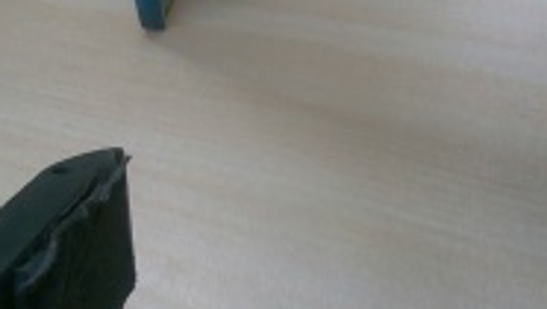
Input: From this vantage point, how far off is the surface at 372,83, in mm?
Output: 185 millimeters
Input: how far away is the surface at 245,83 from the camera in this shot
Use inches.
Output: 7.7 inches
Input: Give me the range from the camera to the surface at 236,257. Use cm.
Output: 16.1 centimeters
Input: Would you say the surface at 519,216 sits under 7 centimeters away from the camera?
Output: no
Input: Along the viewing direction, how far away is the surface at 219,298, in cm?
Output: 15.5 centimeters
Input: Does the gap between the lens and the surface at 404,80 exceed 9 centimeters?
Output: yes
